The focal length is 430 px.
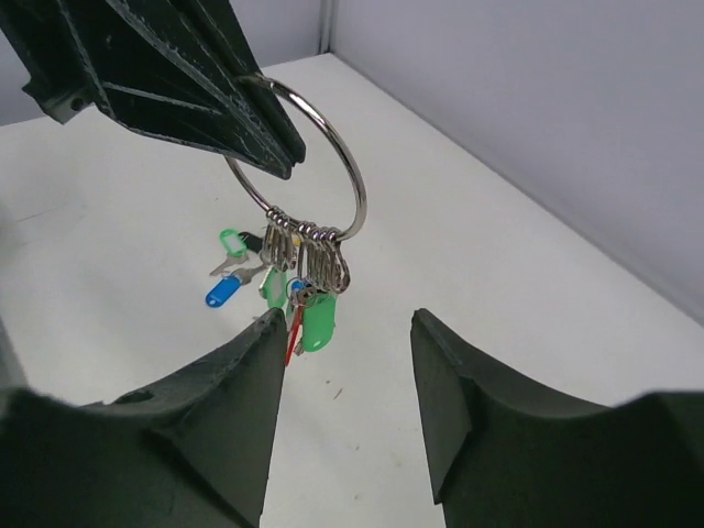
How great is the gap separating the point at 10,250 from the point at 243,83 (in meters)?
0.485

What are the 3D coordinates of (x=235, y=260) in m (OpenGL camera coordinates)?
(-0.146, 0.009, -0.530)

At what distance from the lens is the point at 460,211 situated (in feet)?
2.149

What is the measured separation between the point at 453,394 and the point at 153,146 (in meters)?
0.672

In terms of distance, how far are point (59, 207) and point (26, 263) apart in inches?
3.68

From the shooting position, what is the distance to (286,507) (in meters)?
0.370

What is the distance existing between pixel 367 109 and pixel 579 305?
0.497 metres

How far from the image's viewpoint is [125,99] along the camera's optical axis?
0.585 feet

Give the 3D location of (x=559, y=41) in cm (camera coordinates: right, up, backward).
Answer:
(29.1, 31.9, -59.8)

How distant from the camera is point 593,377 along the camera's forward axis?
0.503 metres

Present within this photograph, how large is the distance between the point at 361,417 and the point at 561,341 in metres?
0.276

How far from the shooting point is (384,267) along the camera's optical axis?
1.839 feet

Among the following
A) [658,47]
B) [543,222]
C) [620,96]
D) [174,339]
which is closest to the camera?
[174,339]

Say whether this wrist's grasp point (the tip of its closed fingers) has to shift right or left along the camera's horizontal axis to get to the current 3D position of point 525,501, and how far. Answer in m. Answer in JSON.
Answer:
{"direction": "right", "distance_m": 0.026}

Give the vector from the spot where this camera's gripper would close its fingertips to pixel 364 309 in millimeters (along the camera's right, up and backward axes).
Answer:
(15, -33, -364)

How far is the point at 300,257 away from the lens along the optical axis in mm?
218

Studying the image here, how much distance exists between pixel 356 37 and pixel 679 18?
22.44 inches

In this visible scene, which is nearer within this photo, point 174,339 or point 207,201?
point 174,339

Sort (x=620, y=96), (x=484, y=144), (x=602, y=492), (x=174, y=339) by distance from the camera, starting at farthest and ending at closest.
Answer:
(x=484, y=144) → (x=620, y=96) → (x=174, y=339) → (x=602, y=492)

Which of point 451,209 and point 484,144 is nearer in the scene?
point 451,209

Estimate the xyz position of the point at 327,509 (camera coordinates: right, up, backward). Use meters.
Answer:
(-0.023, -0.214, -0.374)

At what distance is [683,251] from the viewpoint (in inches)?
23.30

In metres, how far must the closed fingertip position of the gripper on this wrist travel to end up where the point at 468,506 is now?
0.079

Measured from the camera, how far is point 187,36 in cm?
14.6

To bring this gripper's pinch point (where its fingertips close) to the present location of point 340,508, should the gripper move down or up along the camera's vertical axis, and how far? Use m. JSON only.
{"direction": "down", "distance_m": 0.196}

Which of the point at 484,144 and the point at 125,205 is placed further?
the point at 484,144

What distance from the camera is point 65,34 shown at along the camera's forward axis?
0.151 meters
